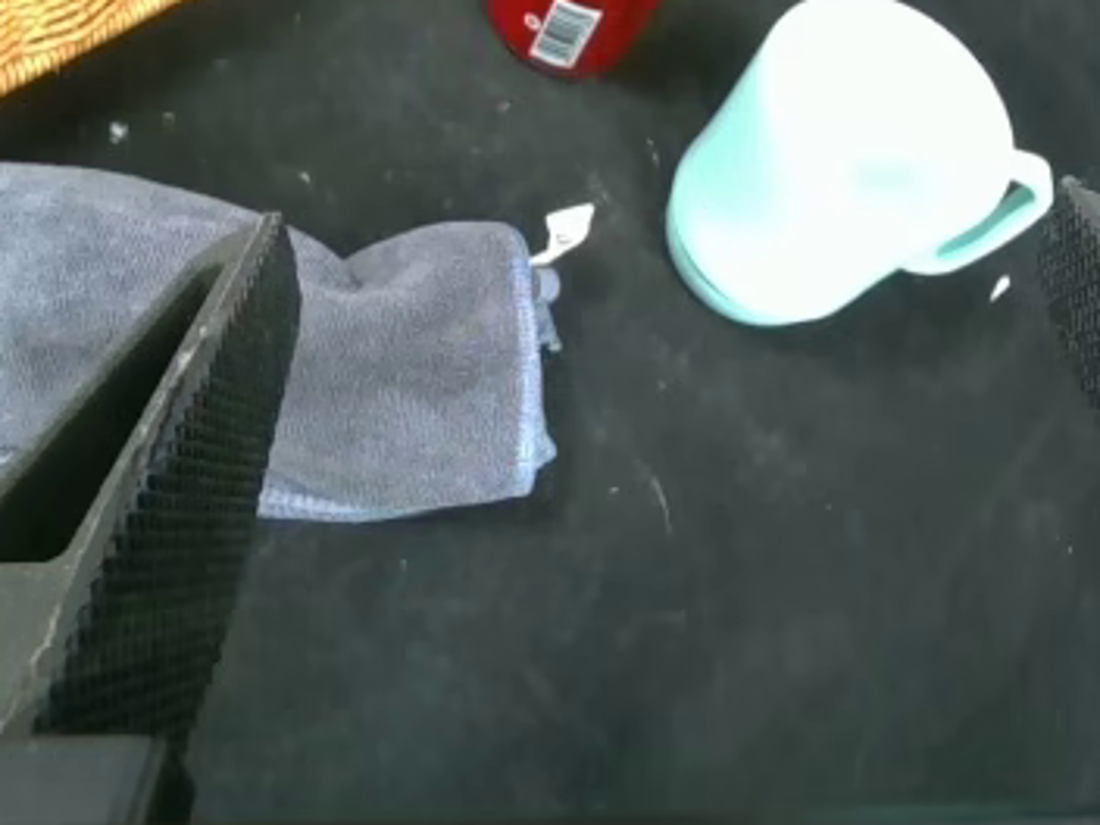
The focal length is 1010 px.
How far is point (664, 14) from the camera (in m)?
0.392
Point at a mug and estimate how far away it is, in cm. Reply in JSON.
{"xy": [860, 179], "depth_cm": 28.1}
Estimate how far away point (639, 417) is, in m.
0.321
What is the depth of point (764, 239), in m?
0.305
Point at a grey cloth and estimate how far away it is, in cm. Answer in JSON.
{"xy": [39, 251], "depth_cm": 23.8}
